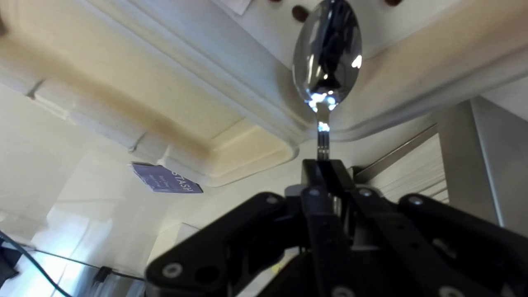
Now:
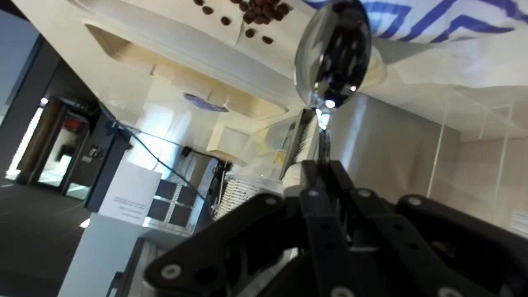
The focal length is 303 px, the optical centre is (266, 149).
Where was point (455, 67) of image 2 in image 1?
out of view
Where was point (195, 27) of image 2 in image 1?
out of view
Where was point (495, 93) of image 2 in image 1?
out of view
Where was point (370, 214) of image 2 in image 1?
on the gripper
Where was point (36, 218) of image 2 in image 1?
out of view
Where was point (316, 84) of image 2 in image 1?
moved
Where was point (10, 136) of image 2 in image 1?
out of view
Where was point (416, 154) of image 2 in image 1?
out of view
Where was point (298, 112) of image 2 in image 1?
hidden
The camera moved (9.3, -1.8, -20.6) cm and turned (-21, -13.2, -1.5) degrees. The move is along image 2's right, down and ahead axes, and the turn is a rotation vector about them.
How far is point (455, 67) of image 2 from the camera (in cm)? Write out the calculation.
Same point in image 1: out of view, so can't triangulate
Depth by eye ≈ 23.3 cm
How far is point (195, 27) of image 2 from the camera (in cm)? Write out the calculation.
Same point in image 1: out of view, so can't triangulate
Depth by eye ≈ 30.2 cm
